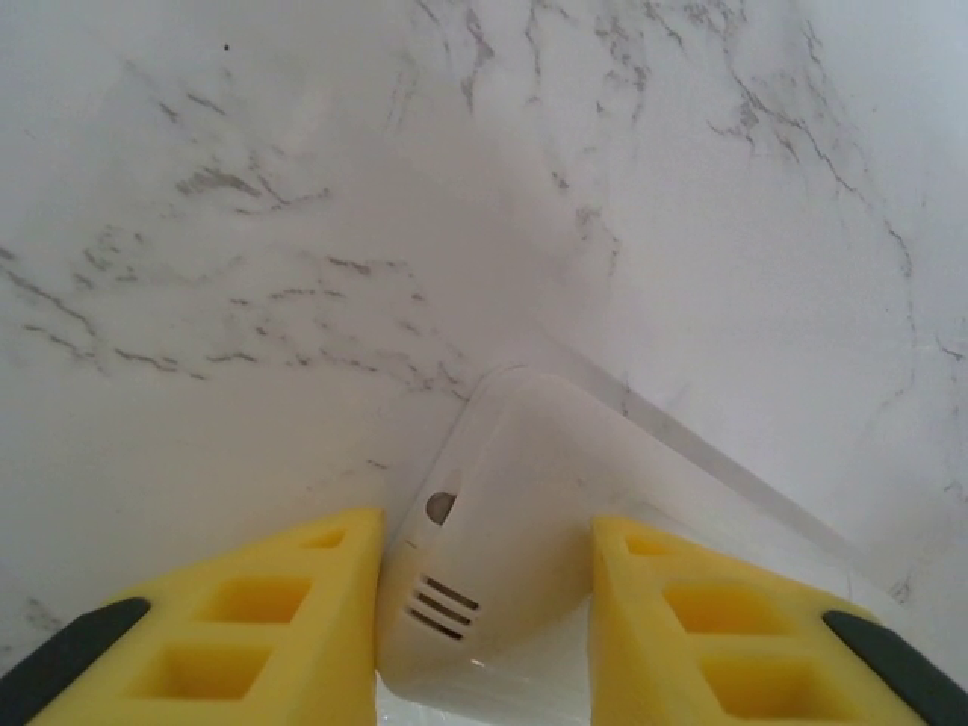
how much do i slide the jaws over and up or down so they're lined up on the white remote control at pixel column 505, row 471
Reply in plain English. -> To point right at the white remote control at pixel column 505, row 471, I need to shift 0.3 cm to the right and 1.5 cm up.
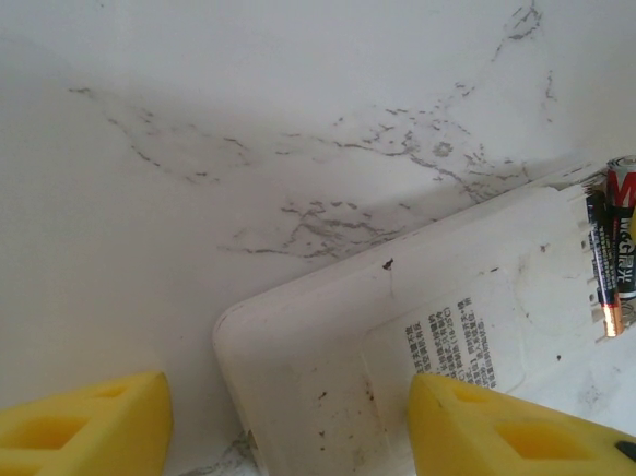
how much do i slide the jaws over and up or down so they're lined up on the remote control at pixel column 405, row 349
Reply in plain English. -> To point right at the remote control at pixel column 405, row 349, I need to shift 2.5 cm to the right and 1.1 cm up.
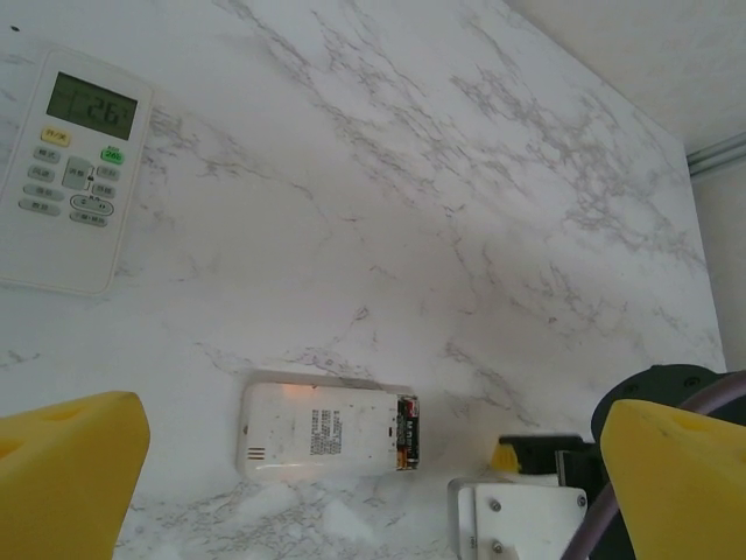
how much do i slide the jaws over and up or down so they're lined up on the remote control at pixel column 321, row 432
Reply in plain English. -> To point right at the remote control at pixel column 321, row 432, I need to shift 3.3 cm to the left and 14.0 cm down.
